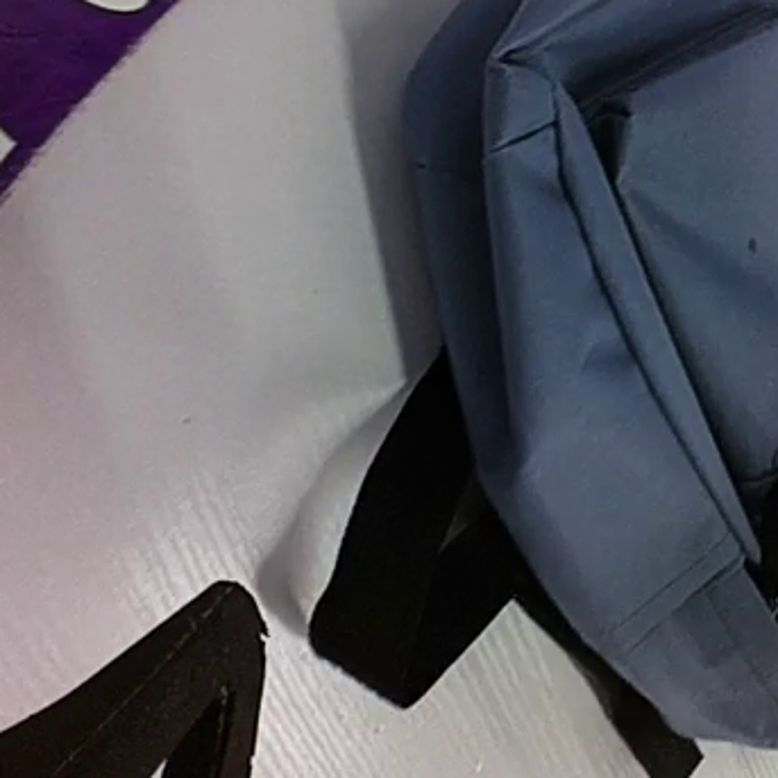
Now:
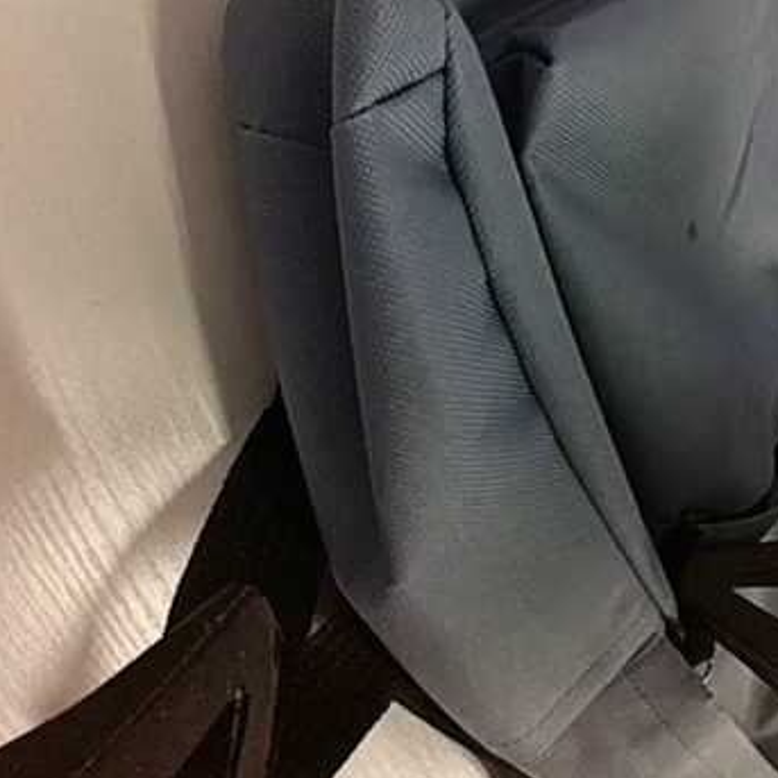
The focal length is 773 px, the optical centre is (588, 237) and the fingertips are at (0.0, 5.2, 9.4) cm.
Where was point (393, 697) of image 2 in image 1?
[514, 590]
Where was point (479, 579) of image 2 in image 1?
[587, 496]
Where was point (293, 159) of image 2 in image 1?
[450, 186]
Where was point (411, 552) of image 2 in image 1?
[536, 471]
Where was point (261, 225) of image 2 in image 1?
[429, 230]
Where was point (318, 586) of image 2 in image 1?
[458, 498]
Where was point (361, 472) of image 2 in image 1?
[502, 407]
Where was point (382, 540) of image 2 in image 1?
[516, 460]
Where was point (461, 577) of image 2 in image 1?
[573, 493]
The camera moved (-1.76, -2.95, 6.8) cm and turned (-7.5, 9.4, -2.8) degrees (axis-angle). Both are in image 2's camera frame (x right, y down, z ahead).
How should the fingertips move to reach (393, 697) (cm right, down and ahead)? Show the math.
Match in image 1: (514, 590)
Lens distortion: too large to triangulate
Depth ≈ 15.7 cm
Right of the camera ≈ -4.6 cm
Down from the camera ≈ 10.9 cm
Offset = (right, down, depth) - fingertips = (-4.6, 10.9, 15.7) - (0.0, 5.2, 9.4) = (-4.6, 5.7, 6.3) cm
Would the fingertips close on that exact spot? no
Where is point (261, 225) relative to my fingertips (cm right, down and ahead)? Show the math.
Match in image 1: (429, 230)
Lens distortion: noticeable, but triangulation still works here
With the camera's turn undone = (429, 230) rotated by (7.5, -9.4, 2.8) degrees = (291, 114)
Shift in y = 114 - 225 = -111 px
Pixels from centre = 114 - 237 = -123 px
Depth = (focal length · move down - pixels from centre · move ahead) / shift = (773 · (-2.95) - (-123) · 6.8) / (-111) = (-2280.35 - (-836.4)) / (-111) = -1443.95 / (-111) = 13.0 cm
Right of the camera ≈ -5.8 cm
Down from the camera ≈ -0.2 cm
Offset = (right, down, depth) - fingertips = (-5.8, -0.2, 13.0) - (0.0, 5.2, 9.4) = (-5.8, -5.4, 3.6) cm
Would the fingertips close on that exact spot? no
